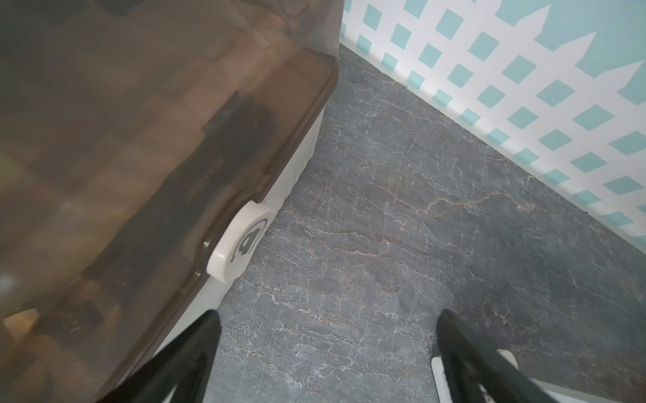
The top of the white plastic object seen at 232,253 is 160 mm above the work surface.
